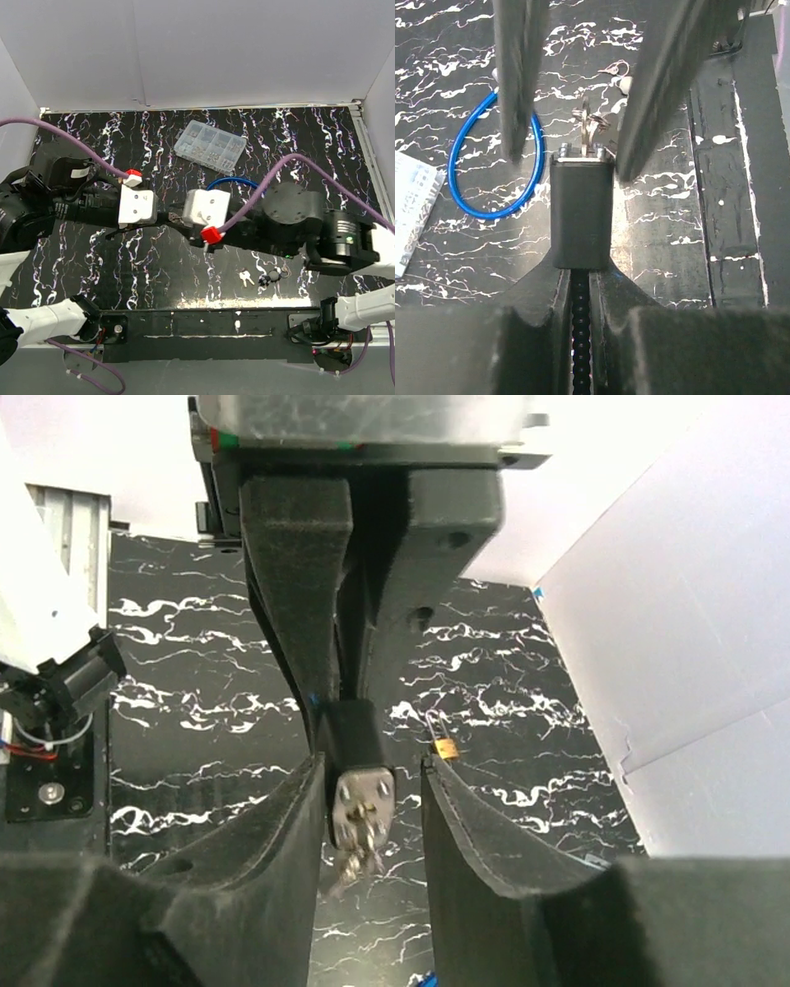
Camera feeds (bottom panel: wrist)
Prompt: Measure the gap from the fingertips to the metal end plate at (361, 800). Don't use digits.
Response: one centimetre

